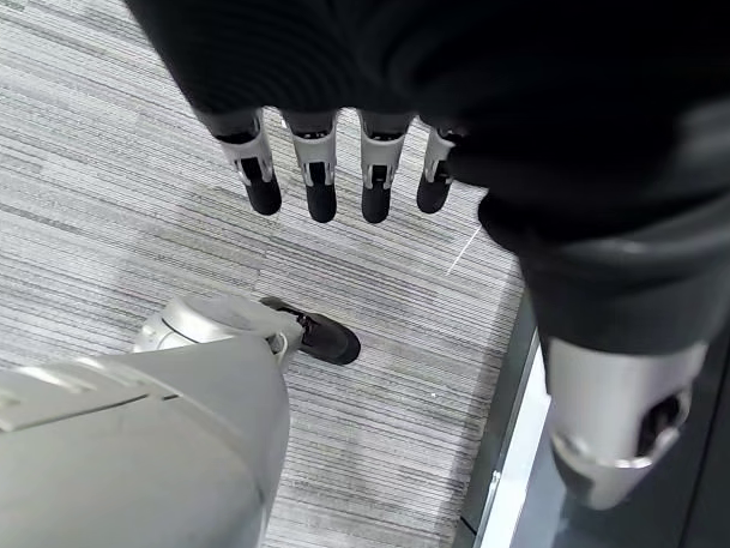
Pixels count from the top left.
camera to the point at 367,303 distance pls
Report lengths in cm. around 63.7 centimeters
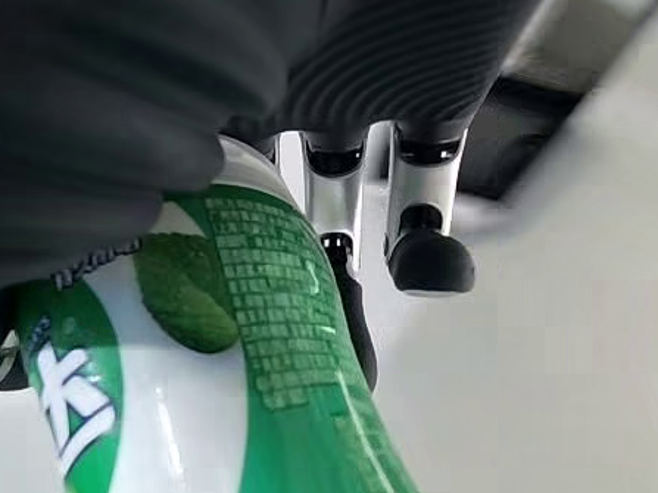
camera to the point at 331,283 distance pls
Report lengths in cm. around 9.4 centimeters
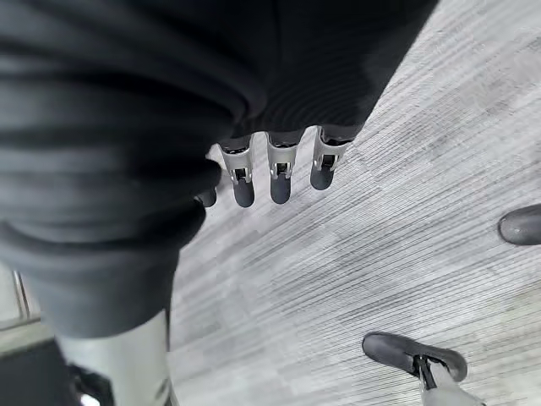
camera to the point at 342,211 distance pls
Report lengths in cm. around 64.8 centimeters
